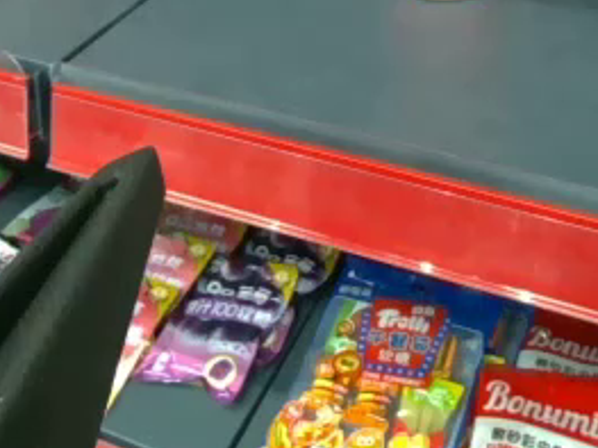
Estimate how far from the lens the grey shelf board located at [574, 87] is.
Around 31.5 centimeters.
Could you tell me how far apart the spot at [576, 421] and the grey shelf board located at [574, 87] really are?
Estimated: 37.4 centimeters.
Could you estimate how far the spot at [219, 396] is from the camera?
About 68.9 centimeters from the camera.
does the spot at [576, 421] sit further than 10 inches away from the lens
yes
